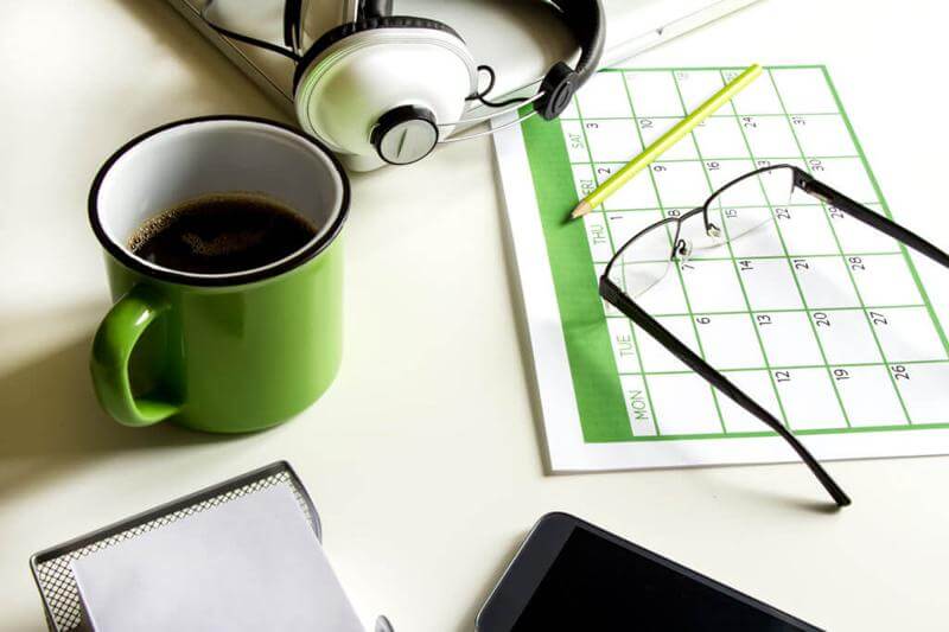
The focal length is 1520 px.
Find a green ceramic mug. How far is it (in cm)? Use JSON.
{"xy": [229, 313], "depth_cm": 50.0}
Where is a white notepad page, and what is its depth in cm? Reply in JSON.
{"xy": [220, 573], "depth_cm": 47.2}
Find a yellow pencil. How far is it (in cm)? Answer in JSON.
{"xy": [666, 142], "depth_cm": 65.8}
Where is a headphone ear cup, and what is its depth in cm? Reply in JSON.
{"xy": [382, 80], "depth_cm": 56.6}
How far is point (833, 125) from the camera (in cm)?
69.1
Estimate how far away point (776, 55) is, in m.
0.722
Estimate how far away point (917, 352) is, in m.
0.606
